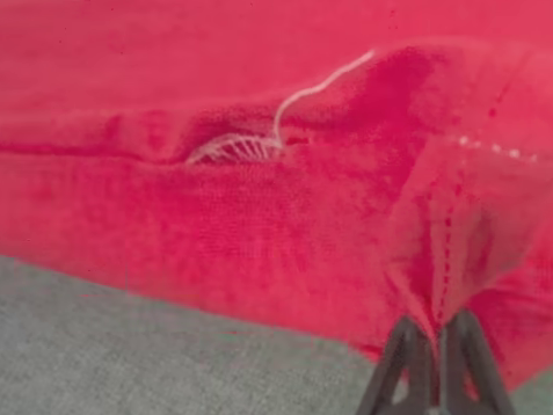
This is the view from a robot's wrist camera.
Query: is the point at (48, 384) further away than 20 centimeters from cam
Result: No
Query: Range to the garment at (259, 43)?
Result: 18.7 centimeters
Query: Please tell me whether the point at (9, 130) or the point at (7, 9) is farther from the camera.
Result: The point at (7, 9)
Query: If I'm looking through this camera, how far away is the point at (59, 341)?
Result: 16.8 centimeters
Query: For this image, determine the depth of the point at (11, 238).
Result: 18.0 centimeters
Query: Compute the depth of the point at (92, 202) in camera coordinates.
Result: 17.2 centimeters
